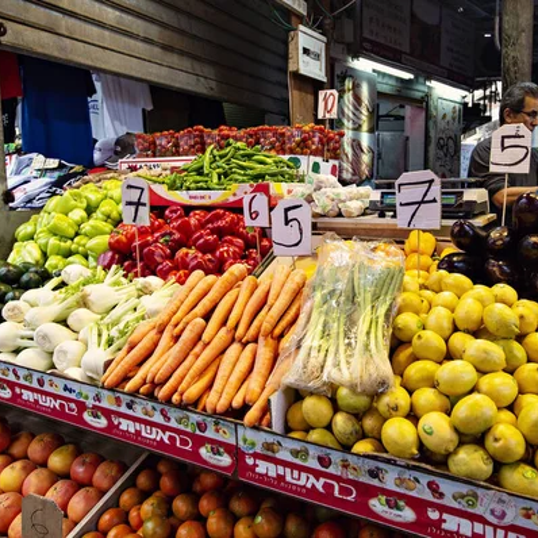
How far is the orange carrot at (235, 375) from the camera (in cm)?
174.9
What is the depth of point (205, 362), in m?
1.882
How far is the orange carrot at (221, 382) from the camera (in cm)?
179.7
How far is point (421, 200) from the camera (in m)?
1.981
